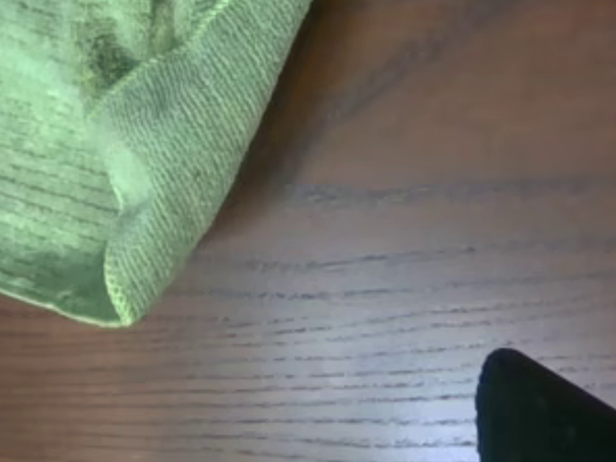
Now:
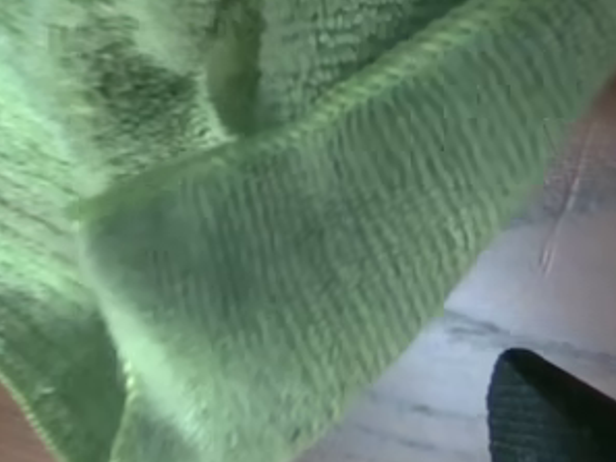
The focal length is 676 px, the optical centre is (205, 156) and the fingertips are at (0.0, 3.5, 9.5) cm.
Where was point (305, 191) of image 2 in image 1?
[193, 62]
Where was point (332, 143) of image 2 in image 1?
[203, 38]
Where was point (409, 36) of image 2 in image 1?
out of view
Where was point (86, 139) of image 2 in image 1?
[91, 98]
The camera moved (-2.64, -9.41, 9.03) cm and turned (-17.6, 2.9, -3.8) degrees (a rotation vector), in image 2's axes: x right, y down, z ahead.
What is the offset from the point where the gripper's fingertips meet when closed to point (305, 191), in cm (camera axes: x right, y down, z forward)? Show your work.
Match in image 1: (193, 62)
Lens distortion: small
Without the rotation = (193, 62) rotated by (17.6, -2.9, 3.8) degrees = (170, -169)
Parallax in y = -169 - 191 = -360 px
Pixels from centre = -169 - 156 = -325 px
Depth = (focal length * move down - pixels from centre * move ahead) / parallax = (676 * (-9.41) - (-325) * 9.03) / (-360) = (-6361.16 - (-2934.75)) / (-360) = -3426.41 / (-360) = 9.5 cm
Right of the camera = (x - centre x) * depth / focal length = (305 - 205) * 9.5 / 676 = 1.4 cm
Down from the camera = (y - centre y) * depth / focal length = (191 - 156) * 9.5 / 676 = 0.5 cm
Offset = (right, down, depth) - fingertips = (1.4, 0.5, 9.5) - (0.0, 3.5, 9.5) = (1.4, -3.0, 0.0) cm
Between the fingers? no
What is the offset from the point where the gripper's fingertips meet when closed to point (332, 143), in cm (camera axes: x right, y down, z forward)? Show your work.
Match in image 1: (203, 38)
Lens distortion: small
Without the rotation = (203, 38) rotated by (17.6, -2.9, 3.8) degrees = (183, -197)
Parallax in y = -197 - 143 = -340 px
Pixels from centre = -197 - 156 = -353 px
Depth = (focal length * move down - pixels from centre * move ahead) / parallax = (676 * (-9.41) - (-353) * 9.03) / (-340) = (-6361.16 - (-3187.59)) / (-340) = -3173.57 / (-340) = 9.3 cm
Right of the camera = (x - centre x) * depth / focal length = (332 - 205) * 9.3 / 676 = 1.7 cm
Down from the camera = (y - centre y) * depth / focal length = (143 - 156) * 9.3 / 676 = -0.2 cm
Offset = (right, down, depth) - fingertips = (1.7, -0.2, 9.3) - (0.0, 3.5, 9.5) = (1.7, -3.7, -0.2) cm
Between the fingers? no
